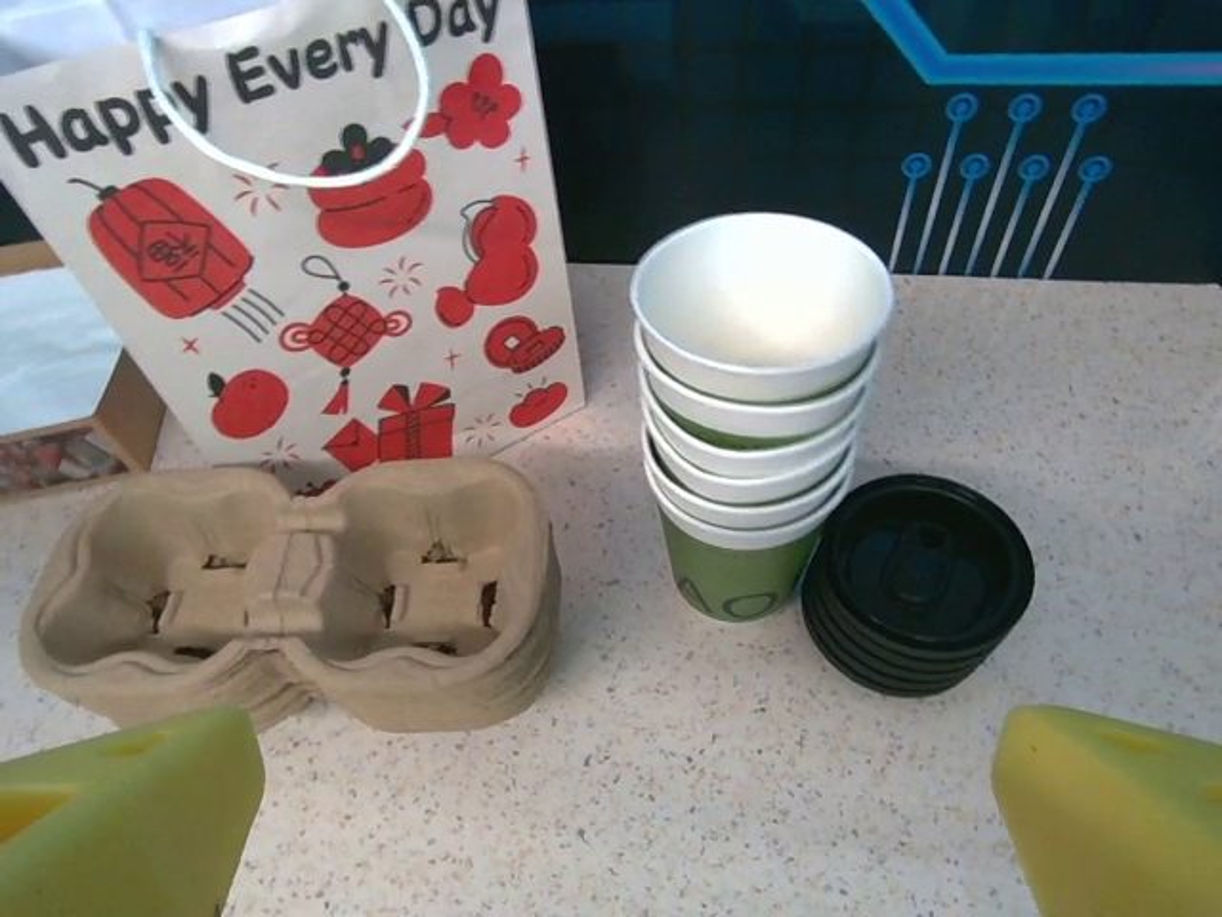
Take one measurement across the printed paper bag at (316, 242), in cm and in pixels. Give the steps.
Actual size ≈ 20.8 cm
Edge pixels: (90, 292), (553, 191)
Size in the image = sqrt((553 - 90)^2 + (292 - 191)^2) = 474 px
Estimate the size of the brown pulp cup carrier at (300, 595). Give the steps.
Actual size ≈ 21.7 cm
Edge pixels: (33, 595), (558, 595)
Size in the image = 558 - 33 = 525 px
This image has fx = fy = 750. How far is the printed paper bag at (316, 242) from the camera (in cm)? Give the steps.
Distance from the camera = focal length * actual size / size in the image = 750 * 20.8 / 474 = 32.9 cm
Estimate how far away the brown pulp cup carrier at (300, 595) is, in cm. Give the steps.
Distance from the camera = focal length * actual size / size in the image = 750 * 21.7 / 525 = 31.0 cm
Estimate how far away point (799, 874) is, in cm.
31.6
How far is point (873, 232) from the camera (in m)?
0.538
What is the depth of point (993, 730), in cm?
34.7
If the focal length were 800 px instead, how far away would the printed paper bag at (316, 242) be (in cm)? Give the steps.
Distance from the camera = focal length * actual size / size in the image = 800 * 20.8 / 474 = 35.1 cm
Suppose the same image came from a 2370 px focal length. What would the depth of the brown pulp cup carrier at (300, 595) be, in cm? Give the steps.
Distance from the camera = focal length * actual size / size in the image = 2370 * 21.7 / 525 = 98.0 cm
